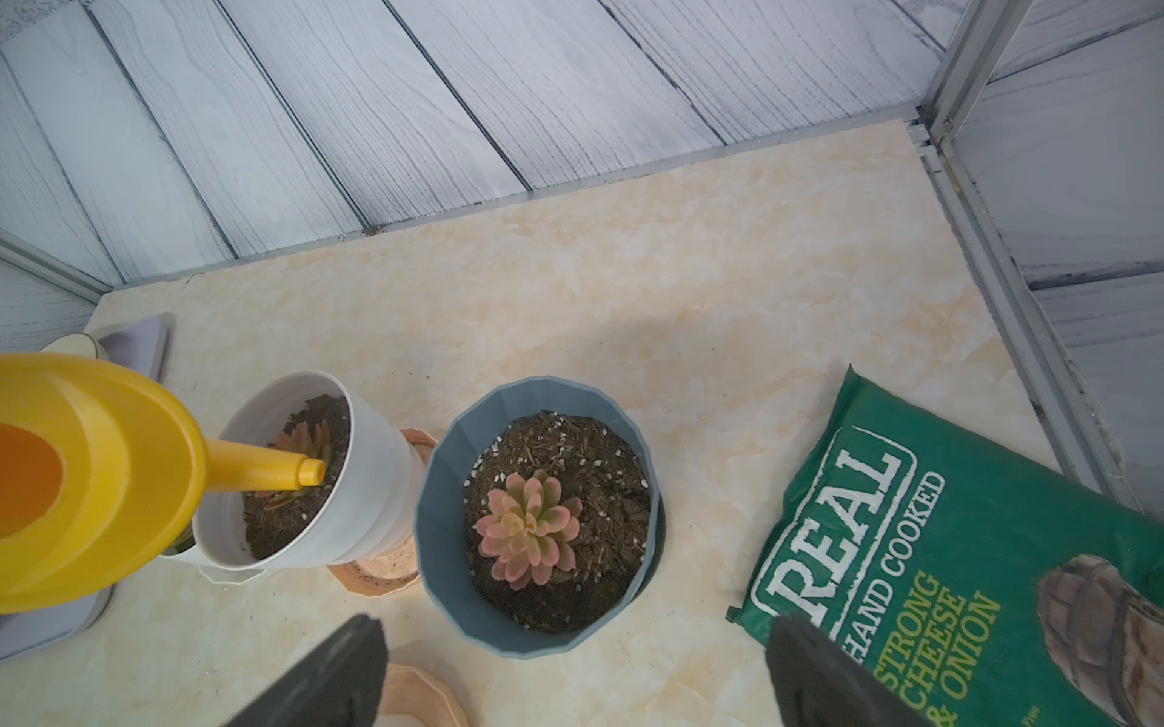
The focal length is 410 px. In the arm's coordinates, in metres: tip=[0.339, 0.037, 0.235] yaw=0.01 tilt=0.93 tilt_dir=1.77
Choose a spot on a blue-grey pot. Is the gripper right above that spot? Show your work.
Blue-grey pot: pixel (441, 566)
Going straight down, the gripper lands at: (655, 605)
Offset right in the image ≈ -0.109 m
Offset up in the image ≈ 0.018 m
Image right, in the arm's axes = (cos(yaw), sin(yaw)) = (cos(0.01), sin(0.01)) = (1.000, 0.010)
Image up, in the arm's axes = (-sin(yaw), cos(yaw)) = (-0.010, 1.000)
Move = offset right × image right + offset up × image up = -0.109 × (1.000, 0.010) + 0.018 × (-0.010, 1.000) = (-0.109, 0.017) m
Goal = tip + move = (0.339, 0.037) + (-0.109, 0.017) = (0.230, 0.054) m
Distance to move = √((-0.109)² + 0.017²) = 0.110 m
Lined up (within 0.02 m)? 0.110 ≥ 0.02, so no
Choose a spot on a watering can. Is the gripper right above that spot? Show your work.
Watering can: pixel (94, 478)
Going straight down, the gripper lands at: (655, 605)
Offset right in the image ≈ -0.198 m
Offset up in the image ≈ 0.043 m
Image right, in the arm's axes = (cos(yaw), sin(yaw)) = (cos(0.01), sin(0.01)) = (1.000, 0.010)
Image up, in the arm's axes = (-sin(yaw), cos(yaw)) = (-0.010, 1.000)
Move = offset right × image right + offset up × image up = -0.198 × (1.000, 0.010) + 0.043 × (-0.010, 1.000) = (-0.198, 0.041) m
Goal = tip + move = (0.339, 0.037) + (-0.198, 0.041) = (0.141, 0.078) m
Distance to move = √((-0.198)² + 0.041²) = 0.202 m
Lined up (within 0.02 m)? 0.202 ≥ 0.02, so no
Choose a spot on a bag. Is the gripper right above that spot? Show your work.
Bag: pixel (945, 535)
Going straight down, the gripper lands at: (655, 605)
Offset right in the image ≈ 0.179 m
Offset up in the image ≈ 0.038 m
Image right, in the arm's axes = (cos(yaw), sin(yaw)) = (cos(0.01), sin(0.01)) = (1.000, 0.010)
Image up, in the arm's axes = (-sin(yaw), cos(yaw)) = (-0.010, 1.000)
Move = offset right × image right + offset up × image up = 0.179 × (1.000, 0.010) + 0.038 × (-0.010, 1.000) = (0.179, 0.040) m
Goal = tip + move = (0.339, 0.037) + (0.179, 0.040) = (0.518, 0.077) m
Distance to move = √(0.179² + 0.040²) = 0.183 m
Lined up (within 0.02 m)? 0.183 ≥ 0.02, so no
